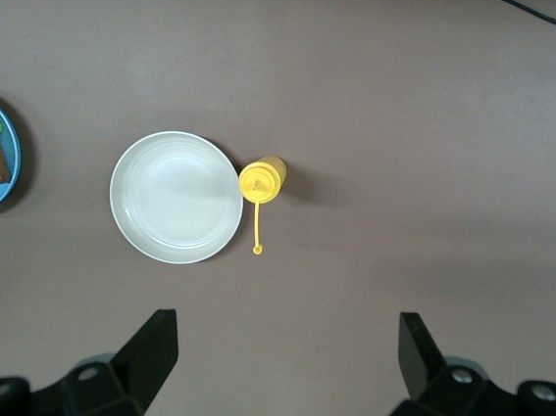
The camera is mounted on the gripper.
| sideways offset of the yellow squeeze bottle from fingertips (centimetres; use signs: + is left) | 5 |
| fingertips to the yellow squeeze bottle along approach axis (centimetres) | 26 |
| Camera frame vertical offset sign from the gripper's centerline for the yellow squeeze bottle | up |
